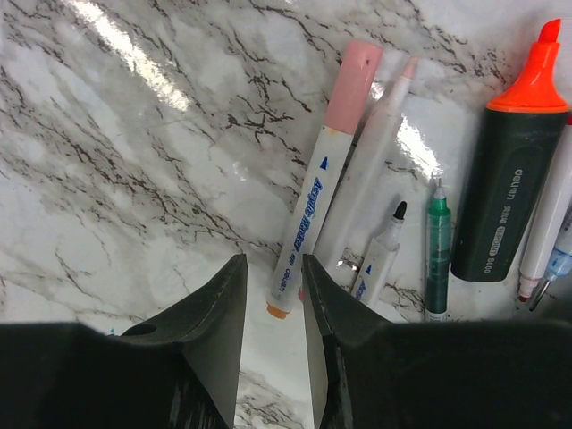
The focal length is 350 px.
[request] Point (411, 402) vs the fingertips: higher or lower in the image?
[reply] lower
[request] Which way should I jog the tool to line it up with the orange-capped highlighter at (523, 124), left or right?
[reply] right
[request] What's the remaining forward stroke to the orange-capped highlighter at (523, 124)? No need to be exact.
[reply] 18mm
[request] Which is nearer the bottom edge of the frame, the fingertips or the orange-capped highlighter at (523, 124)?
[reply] the fingertips
